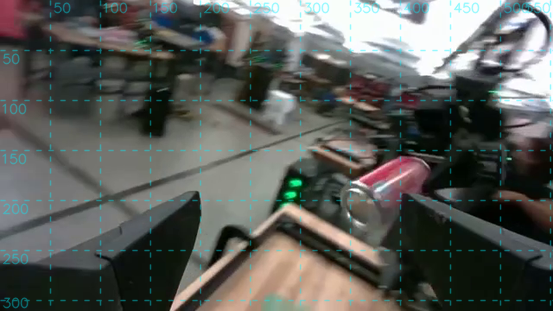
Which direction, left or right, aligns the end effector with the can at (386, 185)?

right

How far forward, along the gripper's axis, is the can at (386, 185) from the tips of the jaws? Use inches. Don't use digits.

seven inches

